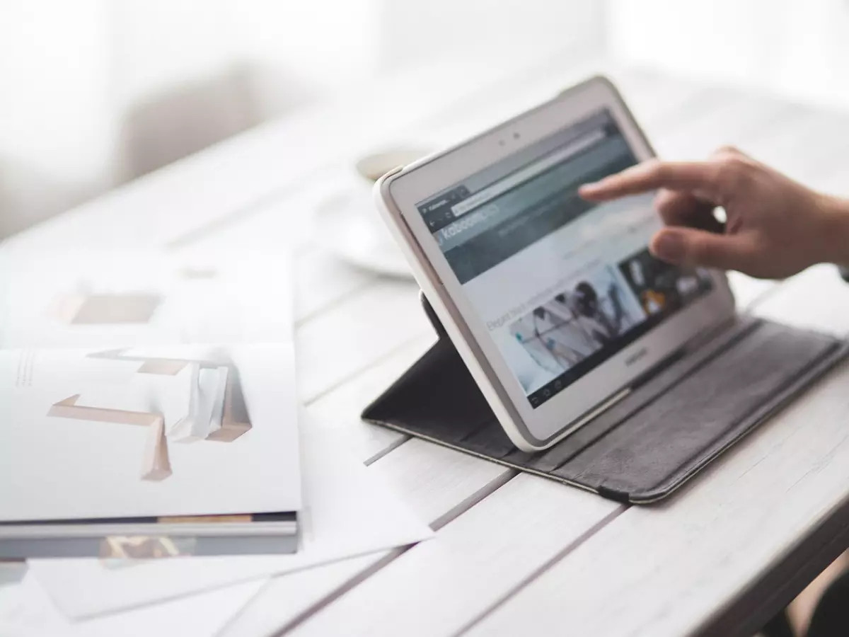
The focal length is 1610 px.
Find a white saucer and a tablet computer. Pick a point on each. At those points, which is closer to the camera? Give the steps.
White saucer: at (357, 234), depth ≈ 119.7 cm
Tablet computer: at (548, 263), depth ≈ 101.3 cm
Compare the depths: 101.3 < 119.7
Closer to the camera: tablet computer
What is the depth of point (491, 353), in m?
0.96
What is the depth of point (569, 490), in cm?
93.6
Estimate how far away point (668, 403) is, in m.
1.00
